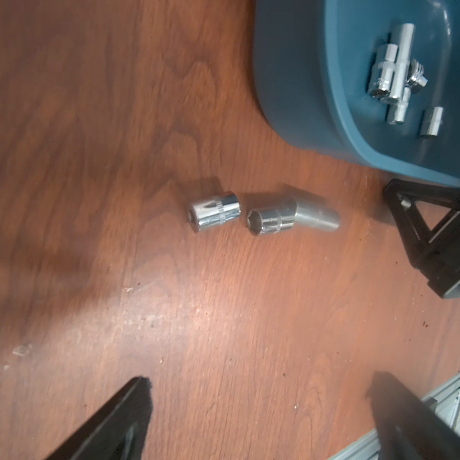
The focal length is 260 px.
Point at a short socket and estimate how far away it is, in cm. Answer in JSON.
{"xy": [209, 213], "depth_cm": 13.1}
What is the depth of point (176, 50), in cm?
12.1
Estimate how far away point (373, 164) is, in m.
0.117
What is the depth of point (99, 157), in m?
0.112
